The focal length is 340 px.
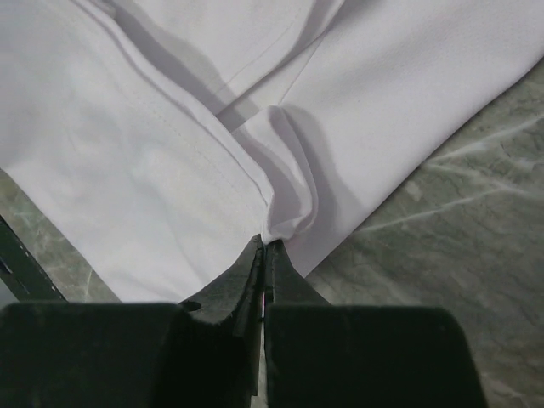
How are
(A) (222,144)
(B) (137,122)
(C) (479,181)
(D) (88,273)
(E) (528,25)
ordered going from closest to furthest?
1. (E) (528,25)
2. (C) (479,181)
3. (A) (222,144)
4. (B) (137,122)
5. (D) (88,273)

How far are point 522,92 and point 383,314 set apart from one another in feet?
0.394

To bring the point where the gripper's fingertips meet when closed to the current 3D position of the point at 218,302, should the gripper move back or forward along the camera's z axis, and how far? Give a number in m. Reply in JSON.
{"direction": "back", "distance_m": 0.073}

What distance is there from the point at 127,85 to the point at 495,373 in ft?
0.751

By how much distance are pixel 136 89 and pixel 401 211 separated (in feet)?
0.468

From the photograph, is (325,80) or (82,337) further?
(325,80)

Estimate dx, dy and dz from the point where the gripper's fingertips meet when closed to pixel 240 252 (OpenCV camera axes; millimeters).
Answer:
(-15, 8, 31)

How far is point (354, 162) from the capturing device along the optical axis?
14.7 cm

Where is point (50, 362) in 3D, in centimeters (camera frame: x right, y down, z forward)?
(-2.1, 1.5, 3.0)

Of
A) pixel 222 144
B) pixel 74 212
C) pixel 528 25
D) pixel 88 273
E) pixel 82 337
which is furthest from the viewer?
pixel 88 273

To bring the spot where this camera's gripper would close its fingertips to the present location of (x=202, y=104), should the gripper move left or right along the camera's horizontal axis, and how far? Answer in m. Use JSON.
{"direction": "left", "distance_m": 0.030}

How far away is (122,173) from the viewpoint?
0.700 feet

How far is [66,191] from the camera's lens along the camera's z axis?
25.7 cm

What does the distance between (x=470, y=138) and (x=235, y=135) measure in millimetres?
97

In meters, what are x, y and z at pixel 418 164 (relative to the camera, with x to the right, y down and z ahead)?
(0.058, -0.016, 0.138)

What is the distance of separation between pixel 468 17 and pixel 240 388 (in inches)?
5.14

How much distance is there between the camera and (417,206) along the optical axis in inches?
5.75

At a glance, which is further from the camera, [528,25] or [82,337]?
[528,25]

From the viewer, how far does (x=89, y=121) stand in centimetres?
20.5

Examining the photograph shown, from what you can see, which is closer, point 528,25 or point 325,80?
point 528,25

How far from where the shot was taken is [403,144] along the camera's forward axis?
5.32 inches

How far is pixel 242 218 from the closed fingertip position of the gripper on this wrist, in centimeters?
2.4

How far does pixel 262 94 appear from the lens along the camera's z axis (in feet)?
0.518

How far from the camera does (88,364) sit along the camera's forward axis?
0.099ft

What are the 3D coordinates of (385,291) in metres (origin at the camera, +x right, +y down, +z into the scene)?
(0.054, 0.046, 0.170)

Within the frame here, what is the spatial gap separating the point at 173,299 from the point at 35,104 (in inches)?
6.57

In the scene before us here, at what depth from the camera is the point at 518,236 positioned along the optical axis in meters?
0.131
